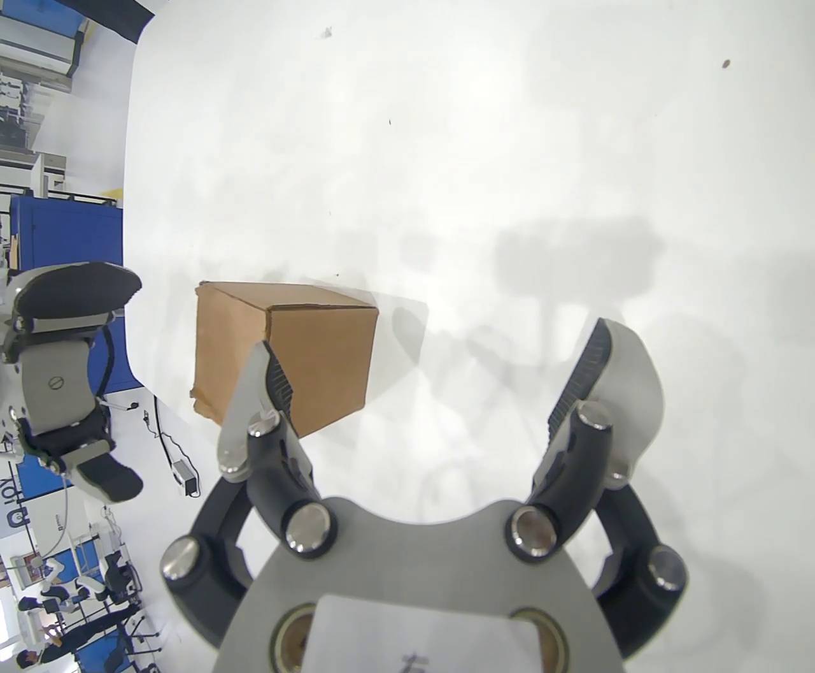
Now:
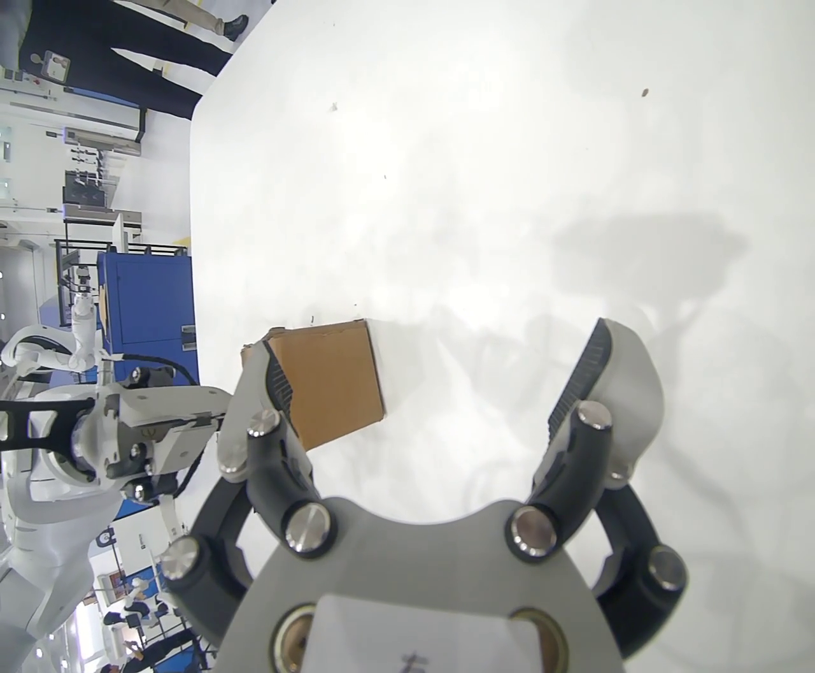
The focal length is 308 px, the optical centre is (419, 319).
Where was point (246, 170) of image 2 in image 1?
[200, 106]
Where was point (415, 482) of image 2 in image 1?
[391, 479]
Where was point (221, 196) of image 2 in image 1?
[165, 136]
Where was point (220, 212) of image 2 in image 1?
[163, 155]
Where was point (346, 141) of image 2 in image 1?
[333, 80]
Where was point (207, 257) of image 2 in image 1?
[143, 209]
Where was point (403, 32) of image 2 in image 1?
out of view
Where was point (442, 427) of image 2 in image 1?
[430, 421]
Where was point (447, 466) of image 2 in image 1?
[432, 463]
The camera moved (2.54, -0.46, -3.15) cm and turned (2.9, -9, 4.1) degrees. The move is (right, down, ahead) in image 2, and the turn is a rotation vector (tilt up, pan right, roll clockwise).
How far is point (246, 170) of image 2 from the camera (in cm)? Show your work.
Same point in image 1: (200, 106)
Lens distortion: too large to triangulate
Estimated depth: about 42.0 cm
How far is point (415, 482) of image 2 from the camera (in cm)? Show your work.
Same point in image 1: (391, 479)
Lens distortion: small
Without the rotation = (391, 479) rotated by (-2.9, 9, -4.1) degrees = (452, 499)
Disparity in x = 452 - 415 = 37 px
Pixels from centre = 452 - 419 = 33 px
Depth = (focal length * move right - pixels from centre * move ahead) / disparity = (308 * 2.54 - 33 * (-3.15)) / 37 = (782.32 - (-103.95)) / 37 = 886.27 / 37 = 24.0 cm
